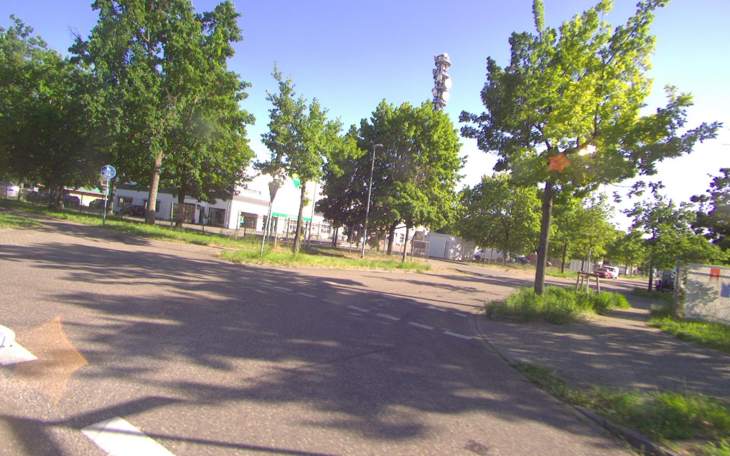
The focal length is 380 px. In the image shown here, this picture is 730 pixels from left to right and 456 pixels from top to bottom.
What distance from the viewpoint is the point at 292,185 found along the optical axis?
2204 centimetres

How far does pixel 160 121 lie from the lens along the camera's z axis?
18.3 metres

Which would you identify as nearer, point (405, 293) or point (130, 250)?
point (405, 293)

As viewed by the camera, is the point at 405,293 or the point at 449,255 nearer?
the point at 405,293

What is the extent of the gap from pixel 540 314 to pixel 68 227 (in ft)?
63.6

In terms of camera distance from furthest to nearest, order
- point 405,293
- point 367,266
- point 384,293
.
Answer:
point 367,266 > point 405,293 > point 384,293

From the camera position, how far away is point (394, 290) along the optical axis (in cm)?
1175

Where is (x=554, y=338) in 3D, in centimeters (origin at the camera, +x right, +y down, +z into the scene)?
(364, 187, 728)

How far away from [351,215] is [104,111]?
17.9 meters

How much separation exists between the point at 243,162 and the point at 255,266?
1740 cm

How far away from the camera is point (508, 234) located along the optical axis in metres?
42.7

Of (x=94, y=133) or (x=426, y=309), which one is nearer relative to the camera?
(x=426, y=309)

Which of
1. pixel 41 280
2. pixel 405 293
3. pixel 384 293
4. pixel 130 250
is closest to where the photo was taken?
pixel 41 280

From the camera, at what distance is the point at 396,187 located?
2163 cm

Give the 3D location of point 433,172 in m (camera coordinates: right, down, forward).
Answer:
(4.38, -4.16, 24.57)

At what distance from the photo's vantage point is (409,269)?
20819 millimetres

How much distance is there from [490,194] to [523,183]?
31842 mm

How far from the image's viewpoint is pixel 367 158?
86.3ft

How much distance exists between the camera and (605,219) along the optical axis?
15175 mm

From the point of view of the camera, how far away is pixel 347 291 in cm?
1022

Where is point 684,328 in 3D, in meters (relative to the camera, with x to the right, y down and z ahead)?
(7.56, 2.07, 8.92)

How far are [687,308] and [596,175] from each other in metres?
5.57

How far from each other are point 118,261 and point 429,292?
368 inches
